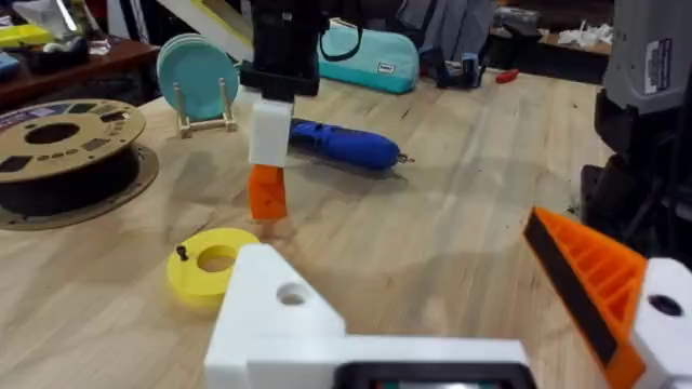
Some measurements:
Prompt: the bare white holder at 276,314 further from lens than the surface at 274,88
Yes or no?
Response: No

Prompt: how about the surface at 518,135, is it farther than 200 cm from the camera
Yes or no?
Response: No

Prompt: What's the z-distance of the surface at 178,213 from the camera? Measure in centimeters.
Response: About 45.1 cm

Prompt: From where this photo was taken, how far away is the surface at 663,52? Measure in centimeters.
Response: About 32.0 cm

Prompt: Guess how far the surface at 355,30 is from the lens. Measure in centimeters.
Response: About 77.1 cm

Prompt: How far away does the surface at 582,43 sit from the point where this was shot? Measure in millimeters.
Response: About 1558 mm

